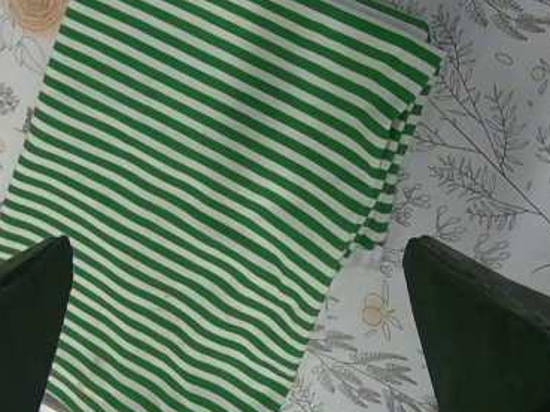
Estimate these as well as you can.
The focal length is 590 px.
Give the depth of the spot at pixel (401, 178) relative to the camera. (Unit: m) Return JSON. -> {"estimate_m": 0.29}
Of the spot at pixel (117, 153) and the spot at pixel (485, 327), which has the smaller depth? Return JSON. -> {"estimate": "spot at pixel (485, 327)"}
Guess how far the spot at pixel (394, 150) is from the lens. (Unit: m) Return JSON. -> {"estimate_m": 0.27}
